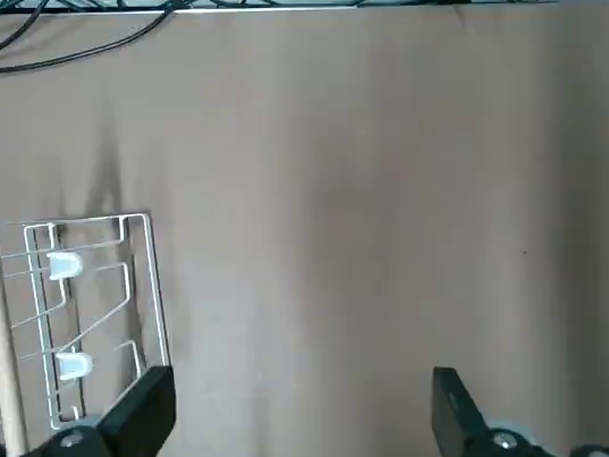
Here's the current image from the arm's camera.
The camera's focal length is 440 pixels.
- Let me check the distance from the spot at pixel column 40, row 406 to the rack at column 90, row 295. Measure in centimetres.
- ~13.9 centimetres
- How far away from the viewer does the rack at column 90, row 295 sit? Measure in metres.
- ~0.510 metres
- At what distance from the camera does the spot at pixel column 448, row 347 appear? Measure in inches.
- ~20.4 inches
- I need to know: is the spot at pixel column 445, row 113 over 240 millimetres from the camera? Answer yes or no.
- Yes
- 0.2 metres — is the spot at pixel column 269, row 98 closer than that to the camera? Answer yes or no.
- No
